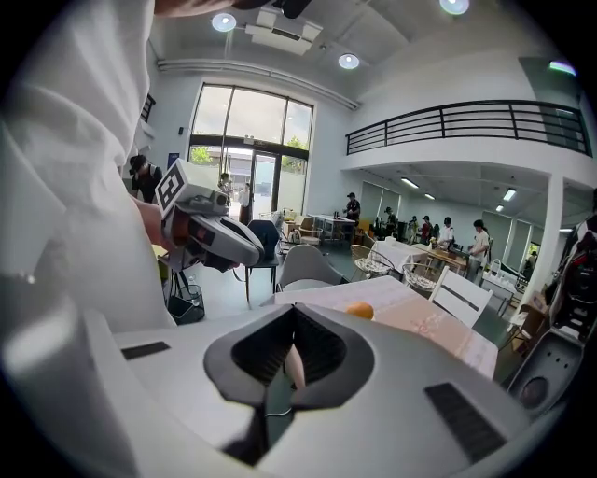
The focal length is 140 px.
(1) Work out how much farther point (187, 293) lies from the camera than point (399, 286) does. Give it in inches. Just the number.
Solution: 19.2
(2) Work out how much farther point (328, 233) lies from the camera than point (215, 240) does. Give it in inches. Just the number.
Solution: 134.1
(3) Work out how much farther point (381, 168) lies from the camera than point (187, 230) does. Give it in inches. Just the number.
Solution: 152.6
